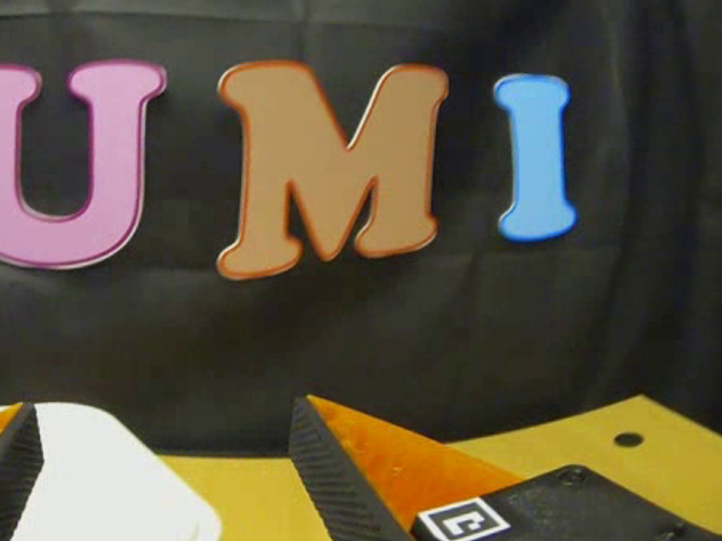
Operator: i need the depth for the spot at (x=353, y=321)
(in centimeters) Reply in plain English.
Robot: In camera coordinates, the spot at (x=353, y=321) has a depth of 70.9 cm.
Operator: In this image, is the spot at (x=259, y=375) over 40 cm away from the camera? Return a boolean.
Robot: True
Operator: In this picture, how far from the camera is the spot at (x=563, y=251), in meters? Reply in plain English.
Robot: The estimated depth of the spot at (x=563, y=251) from the camera is 0.756 m.
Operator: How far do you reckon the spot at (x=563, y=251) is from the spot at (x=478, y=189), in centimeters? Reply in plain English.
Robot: As the crow flies, the spot at (x=563, y=251) to the spot at (x=478, y=189) is 18.8 cm.
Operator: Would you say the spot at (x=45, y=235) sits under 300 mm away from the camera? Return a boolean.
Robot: False
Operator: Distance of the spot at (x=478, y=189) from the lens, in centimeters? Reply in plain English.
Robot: The camera is separated from the spot at (x=478, y=189) by 71.3 cm.
